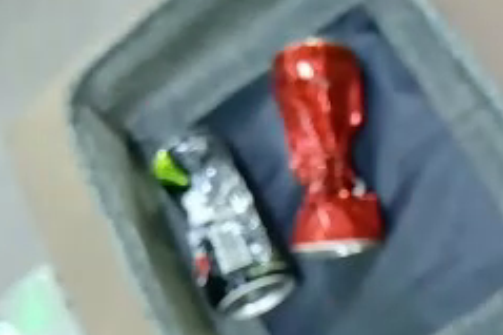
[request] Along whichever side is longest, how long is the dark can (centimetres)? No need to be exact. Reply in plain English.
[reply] I'd guess 12cm.
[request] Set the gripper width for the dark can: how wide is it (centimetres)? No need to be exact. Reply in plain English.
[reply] My estimate is 5cm.
